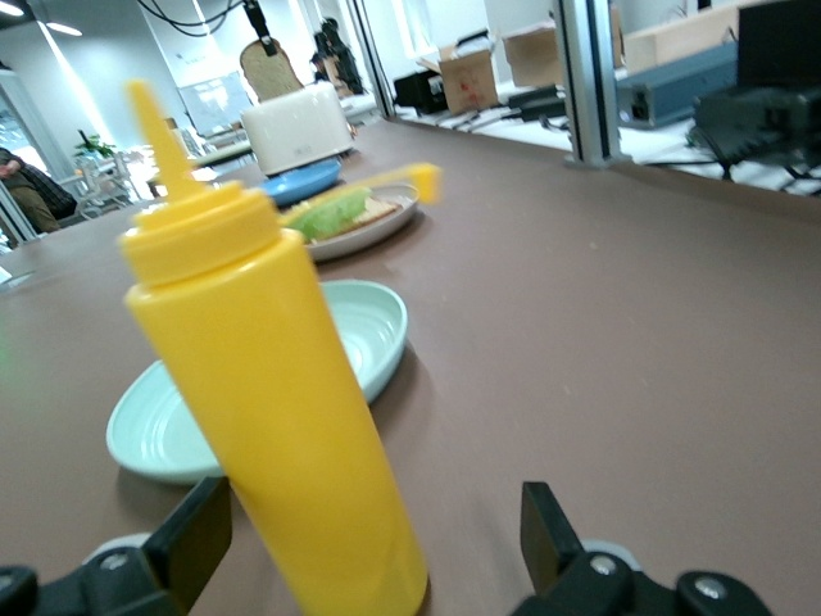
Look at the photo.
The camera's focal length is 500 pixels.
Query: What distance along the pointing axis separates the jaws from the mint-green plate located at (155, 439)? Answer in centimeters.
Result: ~13.2 cm
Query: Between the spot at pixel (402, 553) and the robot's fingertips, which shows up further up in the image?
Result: The robot's fingertips
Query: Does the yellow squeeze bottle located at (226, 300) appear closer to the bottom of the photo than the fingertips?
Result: No
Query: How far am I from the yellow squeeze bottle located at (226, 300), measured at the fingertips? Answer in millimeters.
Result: ~90 mm
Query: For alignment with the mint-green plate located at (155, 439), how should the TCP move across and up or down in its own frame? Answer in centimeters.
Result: Left by 14.4 cm, then down by 3.4 cm
